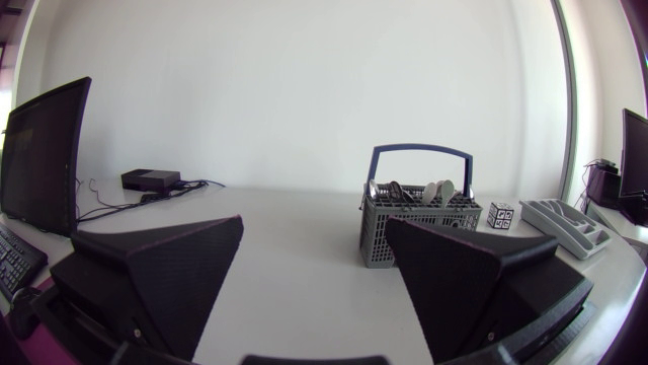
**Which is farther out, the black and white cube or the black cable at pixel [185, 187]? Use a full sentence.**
Looking at the black and white cube and the black cable at pixel [185, 187], the one further back is the black cable.

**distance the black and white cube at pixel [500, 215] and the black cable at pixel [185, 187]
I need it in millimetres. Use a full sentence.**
The Euclidean distance from the black and white cube at pixel [500, 215] to the black cable at pixel [185, 187] measures 1020 millimeters.

